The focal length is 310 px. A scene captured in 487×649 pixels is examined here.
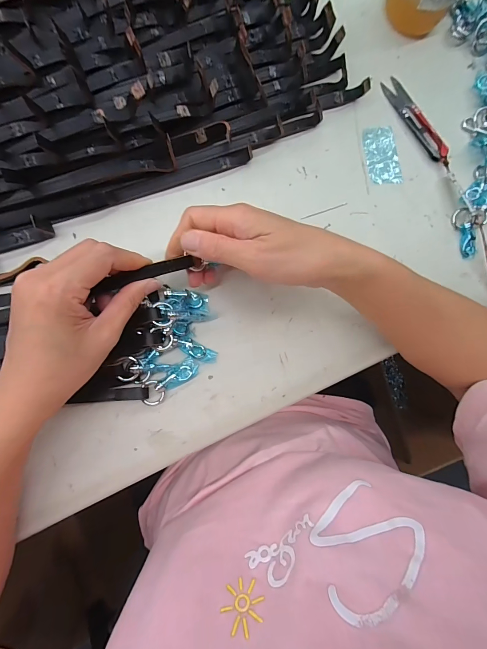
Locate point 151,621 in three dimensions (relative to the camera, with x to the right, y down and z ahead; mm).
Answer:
(-64, 206, 216)

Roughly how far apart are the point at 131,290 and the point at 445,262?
12.87 inches

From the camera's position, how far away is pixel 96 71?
0.277 metres

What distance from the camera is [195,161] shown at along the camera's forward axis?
0.304 metres

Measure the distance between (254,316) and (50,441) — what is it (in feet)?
0.708

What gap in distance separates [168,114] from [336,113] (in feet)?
0.590

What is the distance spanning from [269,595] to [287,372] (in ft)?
0.557

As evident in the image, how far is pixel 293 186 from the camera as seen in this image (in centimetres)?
32.3

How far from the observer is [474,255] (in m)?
0.339

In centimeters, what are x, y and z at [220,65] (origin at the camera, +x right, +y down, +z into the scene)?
(-2.2, -25.4, 30.5)

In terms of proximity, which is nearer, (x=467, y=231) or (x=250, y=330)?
(x=250, y=330)

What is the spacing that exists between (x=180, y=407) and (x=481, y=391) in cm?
27.1

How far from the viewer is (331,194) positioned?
328mm

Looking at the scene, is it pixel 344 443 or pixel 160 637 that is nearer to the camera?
pixel 160 637

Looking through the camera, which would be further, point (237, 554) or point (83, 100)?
point (83, 100)

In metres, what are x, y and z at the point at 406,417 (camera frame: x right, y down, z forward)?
(0.423, 0.241, 0.805)

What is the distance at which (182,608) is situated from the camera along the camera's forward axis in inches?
8.52

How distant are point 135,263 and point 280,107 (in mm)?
222

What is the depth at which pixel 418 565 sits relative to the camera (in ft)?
0.631

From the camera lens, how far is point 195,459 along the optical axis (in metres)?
0.375

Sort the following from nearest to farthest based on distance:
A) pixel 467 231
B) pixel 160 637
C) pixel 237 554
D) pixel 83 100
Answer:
pixel 160 637
pixel 237 554
pixel 83 100
pixel 467 231

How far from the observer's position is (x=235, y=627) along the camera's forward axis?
200mm

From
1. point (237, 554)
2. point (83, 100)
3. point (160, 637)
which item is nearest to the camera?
point (160, 637)
